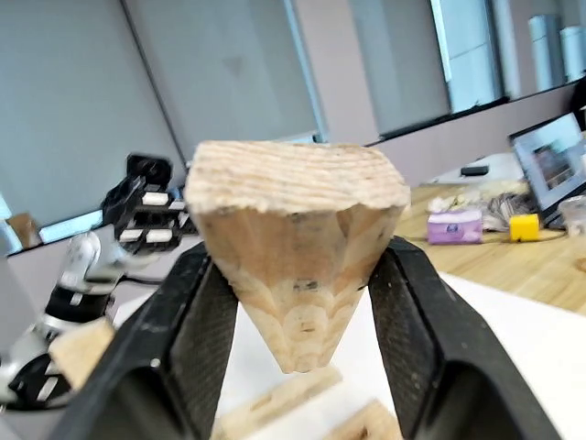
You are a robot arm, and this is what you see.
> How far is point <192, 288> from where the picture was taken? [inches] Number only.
2.5
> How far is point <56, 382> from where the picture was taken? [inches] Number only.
11.8
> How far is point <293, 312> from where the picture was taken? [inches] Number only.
3.5
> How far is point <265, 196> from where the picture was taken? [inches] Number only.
2.3
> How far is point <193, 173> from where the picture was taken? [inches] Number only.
2.4
